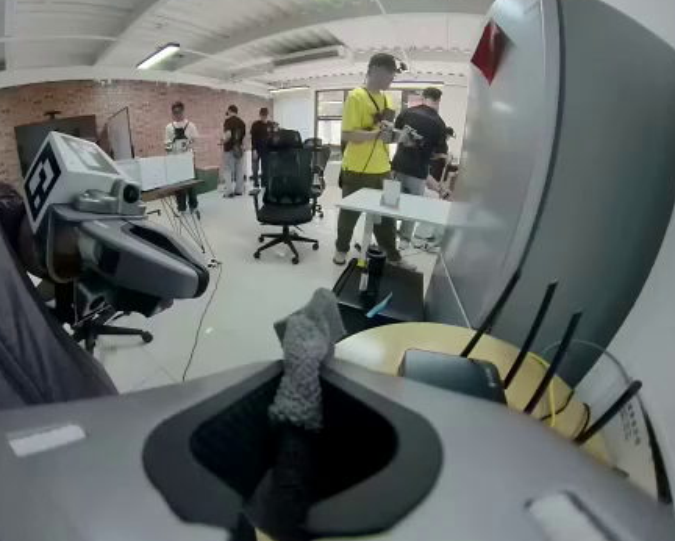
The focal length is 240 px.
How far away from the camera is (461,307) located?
679 mm

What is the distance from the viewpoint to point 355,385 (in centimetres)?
8.4

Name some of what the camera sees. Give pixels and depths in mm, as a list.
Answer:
- cloth [300,351]: 100 mm

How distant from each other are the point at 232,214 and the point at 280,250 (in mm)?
1423

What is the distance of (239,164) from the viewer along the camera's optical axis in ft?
13.419

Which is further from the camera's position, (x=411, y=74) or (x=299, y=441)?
(x=411, y=74)

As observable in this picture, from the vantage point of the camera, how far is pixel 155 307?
0.170 m

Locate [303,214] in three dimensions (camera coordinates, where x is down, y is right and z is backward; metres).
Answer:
(-0.512, -0.303, -2.113)

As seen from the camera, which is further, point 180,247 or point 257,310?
point 257,310

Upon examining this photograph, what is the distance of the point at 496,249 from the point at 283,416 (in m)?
0.601

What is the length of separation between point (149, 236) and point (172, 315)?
158.9 centimetres

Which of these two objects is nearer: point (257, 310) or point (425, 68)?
point (257, 310)

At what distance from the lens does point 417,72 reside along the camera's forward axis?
3671mm

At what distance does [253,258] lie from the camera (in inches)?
85.88

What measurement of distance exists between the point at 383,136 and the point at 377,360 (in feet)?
5.178

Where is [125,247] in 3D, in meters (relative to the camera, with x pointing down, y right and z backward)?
(-0.013, -0.140, -0.119)

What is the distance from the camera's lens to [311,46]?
9.758ft

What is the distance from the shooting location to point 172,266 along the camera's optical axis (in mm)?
135
